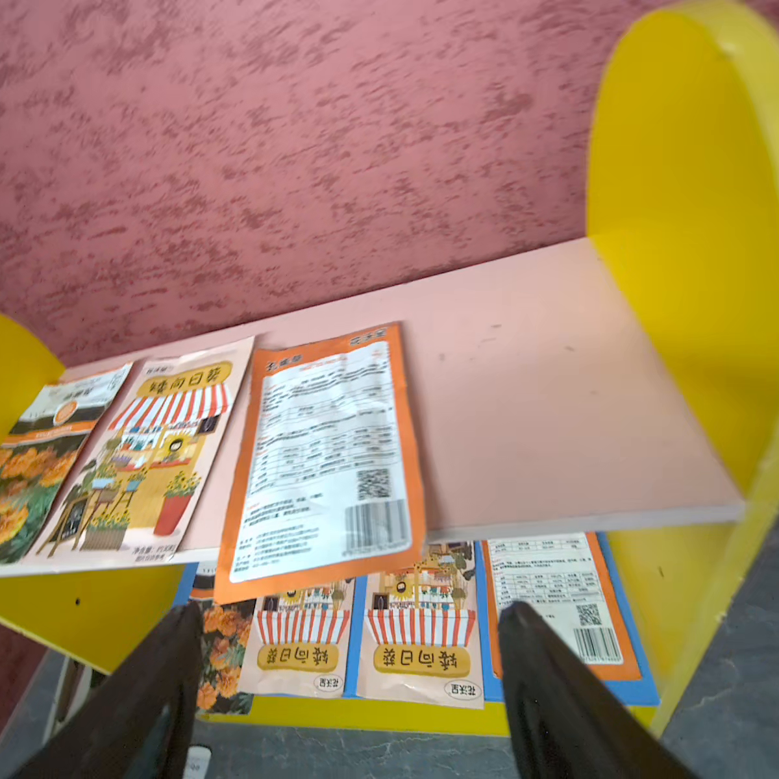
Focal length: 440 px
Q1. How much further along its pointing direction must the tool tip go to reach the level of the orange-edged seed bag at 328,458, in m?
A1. 0.138 m

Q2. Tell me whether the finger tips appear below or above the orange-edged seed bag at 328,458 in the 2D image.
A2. below

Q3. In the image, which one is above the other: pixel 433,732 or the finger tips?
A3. the finger tips

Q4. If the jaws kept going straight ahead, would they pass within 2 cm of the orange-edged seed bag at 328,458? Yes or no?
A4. no

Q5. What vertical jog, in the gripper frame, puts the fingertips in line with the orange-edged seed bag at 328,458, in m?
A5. down: 0.057 m

